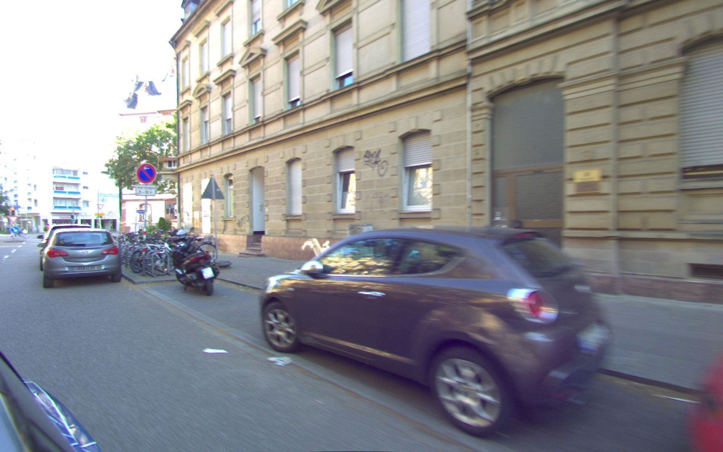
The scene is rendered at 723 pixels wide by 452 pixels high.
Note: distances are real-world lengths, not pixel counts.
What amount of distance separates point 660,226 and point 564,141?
2.12 metres

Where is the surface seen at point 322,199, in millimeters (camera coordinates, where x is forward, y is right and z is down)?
(12636, -1140, -822)

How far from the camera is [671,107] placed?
19.5 feet

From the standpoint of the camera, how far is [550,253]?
2872mm

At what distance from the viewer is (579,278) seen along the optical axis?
268cm

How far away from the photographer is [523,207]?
25.5 ft

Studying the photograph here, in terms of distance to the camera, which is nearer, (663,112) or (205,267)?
(663,112)

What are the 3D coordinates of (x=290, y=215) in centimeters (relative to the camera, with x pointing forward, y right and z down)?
(1449, -253, -36)

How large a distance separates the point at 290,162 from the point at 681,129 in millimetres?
11399

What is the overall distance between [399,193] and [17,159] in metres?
96.9

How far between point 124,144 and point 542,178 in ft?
137

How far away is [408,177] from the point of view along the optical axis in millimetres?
10373

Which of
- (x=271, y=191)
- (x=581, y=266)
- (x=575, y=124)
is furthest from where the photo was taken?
(x=271, y=191)

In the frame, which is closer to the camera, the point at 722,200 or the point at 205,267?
the point at 722,200

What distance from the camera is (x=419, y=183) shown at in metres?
10.2

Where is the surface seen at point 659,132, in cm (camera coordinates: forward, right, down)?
(600, 485, -143)

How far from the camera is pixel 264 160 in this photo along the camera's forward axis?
15.4m

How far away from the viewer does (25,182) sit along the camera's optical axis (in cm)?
7292

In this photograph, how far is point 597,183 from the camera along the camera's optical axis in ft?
21.4

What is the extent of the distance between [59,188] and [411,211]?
276 ft

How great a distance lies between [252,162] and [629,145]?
13475 millimetres

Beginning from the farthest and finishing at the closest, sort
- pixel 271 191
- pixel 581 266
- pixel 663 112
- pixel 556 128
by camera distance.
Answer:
pixel 271 191 → pixel 556 128 → pixel 663 112 → pixel 581 266
